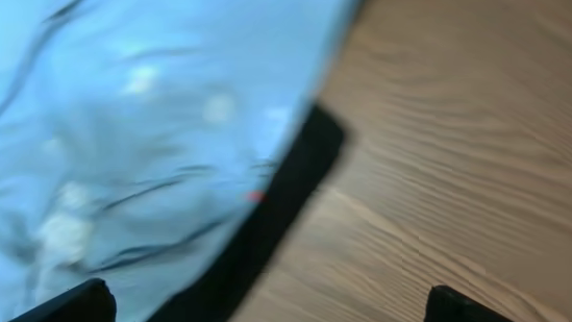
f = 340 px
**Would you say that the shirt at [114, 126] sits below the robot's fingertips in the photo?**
no

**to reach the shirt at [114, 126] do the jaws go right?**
no

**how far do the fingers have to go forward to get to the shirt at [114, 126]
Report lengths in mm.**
156

